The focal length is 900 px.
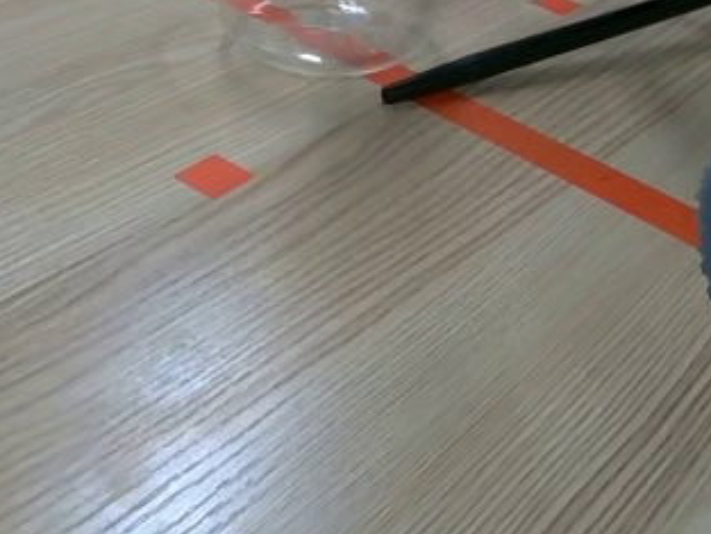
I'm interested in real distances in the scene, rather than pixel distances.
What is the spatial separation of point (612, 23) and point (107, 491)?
10.98 inches

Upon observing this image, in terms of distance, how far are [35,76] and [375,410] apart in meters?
0.203

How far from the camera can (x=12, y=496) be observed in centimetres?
20.3

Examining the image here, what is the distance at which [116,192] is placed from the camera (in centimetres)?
29.0

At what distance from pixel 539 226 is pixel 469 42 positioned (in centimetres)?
12.8

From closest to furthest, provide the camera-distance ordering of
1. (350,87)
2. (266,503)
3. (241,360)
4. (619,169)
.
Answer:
1. (266,503)
2. (241,360)
3. (619,169)
4. (350,87)

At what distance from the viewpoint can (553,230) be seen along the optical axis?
29.7 cm

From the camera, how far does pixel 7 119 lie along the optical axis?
1.033 feet

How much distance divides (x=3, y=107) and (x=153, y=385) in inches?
5.90

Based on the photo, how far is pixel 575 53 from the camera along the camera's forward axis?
1.283 feet

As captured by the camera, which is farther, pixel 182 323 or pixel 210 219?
pixel 210 219

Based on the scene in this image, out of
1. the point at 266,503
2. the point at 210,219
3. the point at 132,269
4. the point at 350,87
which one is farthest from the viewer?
the point at 350,87

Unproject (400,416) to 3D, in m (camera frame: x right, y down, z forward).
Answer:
(0.011, 0.038, 0.234)

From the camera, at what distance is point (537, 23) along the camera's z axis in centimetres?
41.2

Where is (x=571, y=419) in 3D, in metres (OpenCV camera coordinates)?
(0.054, 0.038, 0.240)

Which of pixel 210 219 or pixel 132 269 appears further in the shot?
pixel 210 219

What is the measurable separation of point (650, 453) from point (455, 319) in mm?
61

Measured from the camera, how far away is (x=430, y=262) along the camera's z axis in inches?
10.98

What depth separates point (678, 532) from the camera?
21.8 cm

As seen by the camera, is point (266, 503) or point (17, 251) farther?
point (17, 251)

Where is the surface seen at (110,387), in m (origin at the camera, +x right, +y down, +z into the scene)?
(-0.063, 0.031, 0.230)

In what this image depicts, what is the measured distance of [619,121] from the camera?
0.353m

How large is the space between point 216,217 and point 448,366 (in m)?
0.090
